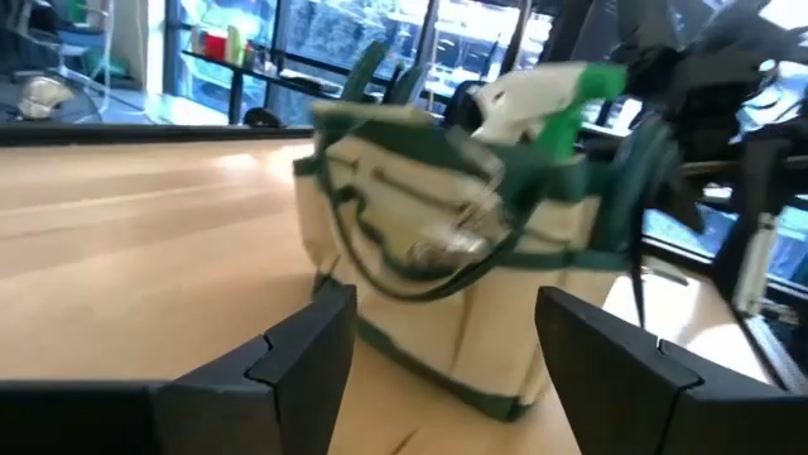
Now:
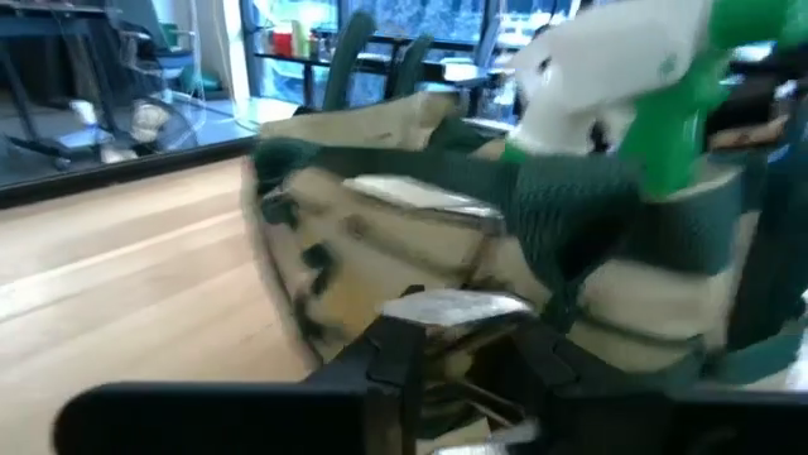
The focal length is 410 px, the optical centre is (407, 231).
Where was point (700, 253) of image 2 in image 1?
[569, 190]
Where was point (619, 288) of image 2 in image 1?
[537, 209]
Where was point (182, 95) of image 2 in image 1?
[80, 76]
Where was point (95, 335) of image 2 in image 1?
[102, 259]
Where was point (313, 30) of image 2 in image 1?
[249, 41]
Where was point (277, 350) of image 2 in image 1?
[268, 286]
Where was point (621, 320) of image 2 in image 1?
[537, 226]
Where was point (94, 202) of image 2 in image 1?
[57, 157]
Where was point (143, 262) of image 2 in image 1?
[127, 212]
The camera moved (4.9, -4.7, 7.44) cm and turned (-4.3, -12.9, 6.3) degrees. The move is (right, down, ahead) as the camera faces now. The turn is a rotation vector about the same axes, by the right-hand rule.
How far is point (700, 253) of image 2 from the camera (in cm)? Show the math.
Match in image 1: (569, 190)
Lens distortion: small
Without the rotation = (569, 190) rotated by (4.3, 12.9, -6.3) degrees = (683, 126)
Parallax in y = 126 - 253 = -127 px
Pixels from centre = 126 - 231 = -105 px
Depth = (focal length * move down - pixels from centre * move ahead) / parallax = (410 * (-4.7) - (-105) * 7.44) / (-127) = (-1927 - (-781.2)) / (-127) = -1145.8 / (-127) = 9.0 cm
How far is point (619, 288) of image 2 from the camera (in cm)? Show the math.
Match in image 1: (537, 209)
Lens distortion: small
Without the rotation = (537, 209) rotated by (4.3, 12.9, -6.3) degrees = (644, 153)
Parallax in y = 153 - 288 = -135 px
Pixels from centre = 153 - 231 = -78 px
Depth = (focal length * move down - pixels from centre * move ahead) / parallax = (410 * (-4.7) - (-78) * 7.44) / (-135) = (-1927 - (-580.32)) / (-135) = -1346.68 / (-135) = 10.0 cm
